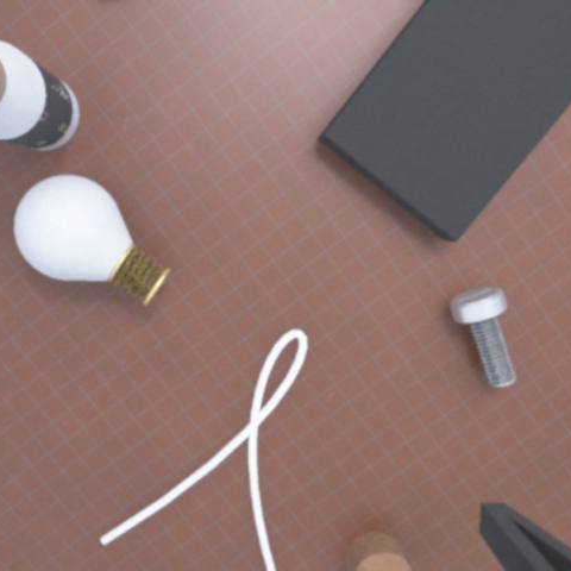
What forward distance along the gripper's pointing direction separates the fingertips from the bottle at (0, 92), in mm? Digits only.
165

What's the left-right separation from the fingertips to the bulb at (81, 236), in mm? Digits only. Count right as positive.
-70

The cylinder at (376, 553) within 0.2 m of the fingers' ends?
No.

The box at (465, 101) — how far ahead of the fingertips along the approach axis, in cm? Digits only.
25.5

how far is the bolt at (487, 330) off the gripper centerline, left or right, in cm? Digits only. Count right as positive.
+15.7

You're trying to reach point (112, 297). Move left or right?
left

